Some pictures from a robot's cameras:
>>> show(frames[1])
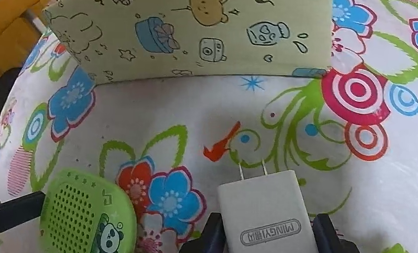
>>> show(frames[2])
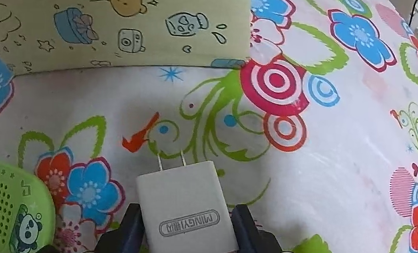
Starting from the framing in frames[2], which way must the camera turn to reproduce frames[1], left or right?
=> left
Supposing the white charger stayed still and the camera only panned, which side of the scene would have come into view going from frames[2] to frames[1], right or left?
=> left
